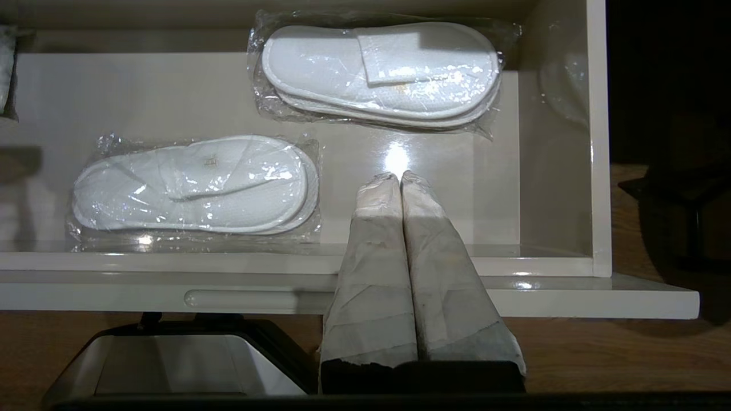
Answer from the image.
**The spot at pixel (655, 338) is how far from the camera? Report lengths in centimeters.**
77.8 centimeters

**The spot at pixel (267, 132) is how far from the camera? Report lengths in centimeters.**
43.7 centimeters

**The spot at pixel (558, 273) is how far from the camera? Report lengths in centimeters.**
27.9 centimeters

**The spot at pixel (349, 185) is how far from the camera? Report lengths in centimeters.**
43.1 centimeters

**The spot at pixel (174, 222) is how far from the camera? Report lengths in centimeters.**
39.9 centimeters

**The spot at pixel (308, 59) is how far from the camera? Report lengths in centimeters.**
40.7 centimeters

